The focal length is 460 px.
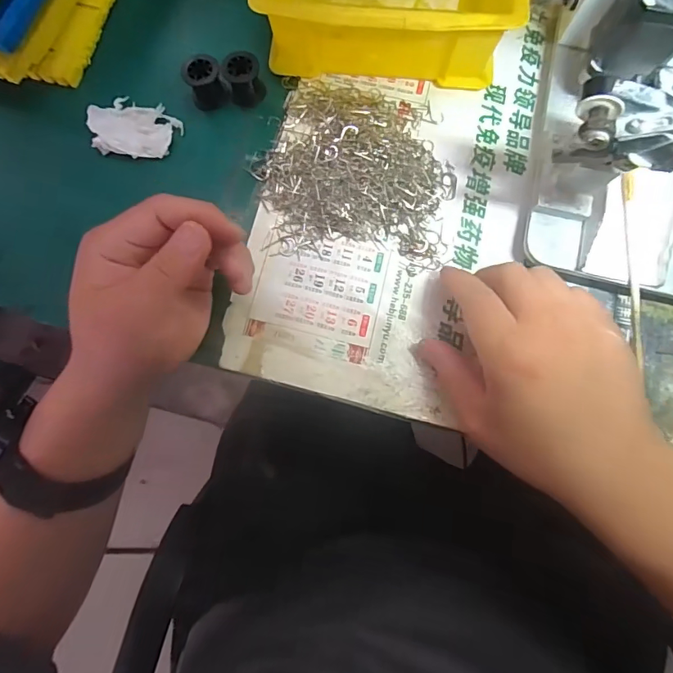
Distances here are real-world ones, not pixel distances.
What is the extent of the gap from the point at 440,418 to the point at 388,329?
0.065 m

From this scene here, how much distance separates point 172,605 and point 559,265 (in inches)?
16.34

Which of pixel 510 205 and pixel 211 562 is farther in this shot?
pixel 211 562

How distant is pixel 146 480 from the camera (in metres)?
1.022

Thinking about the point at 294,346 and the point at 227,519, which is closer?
the point at 294,346

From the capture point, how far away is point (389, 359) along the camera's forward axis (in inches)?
12.30

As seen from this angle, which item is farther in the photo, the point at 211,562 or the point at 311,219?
the point at 211,562

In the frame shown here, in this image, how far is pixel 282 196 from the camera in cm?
32.3

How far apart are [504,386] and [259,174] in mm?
218

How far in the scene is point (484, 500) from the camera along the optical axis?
44.2cm

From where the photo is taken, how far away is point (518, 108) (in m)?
0.331

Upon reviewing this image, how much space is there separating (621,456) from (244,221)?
0.263m

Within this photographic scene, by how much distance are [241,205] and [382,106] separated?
0.436 feet

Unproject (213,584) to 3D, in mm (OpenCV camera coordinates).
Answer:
(-107, 208, 445)

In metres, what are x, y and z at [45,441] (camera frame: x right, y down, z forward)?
(-0.166, 0.056, 0.278)

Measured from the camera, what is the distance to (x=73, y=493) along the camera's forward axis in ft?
0.955

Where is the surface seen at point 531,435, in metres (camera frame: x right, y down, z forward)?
(0.097, 0.046, 0.242)

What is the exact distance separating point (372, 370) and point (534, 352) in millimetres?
107

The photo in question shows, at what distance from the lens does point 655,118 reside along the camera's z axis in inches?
7.73

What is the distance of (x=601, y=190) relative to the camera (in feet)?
0.923

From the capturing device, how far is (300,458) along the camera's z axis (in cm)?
48.4
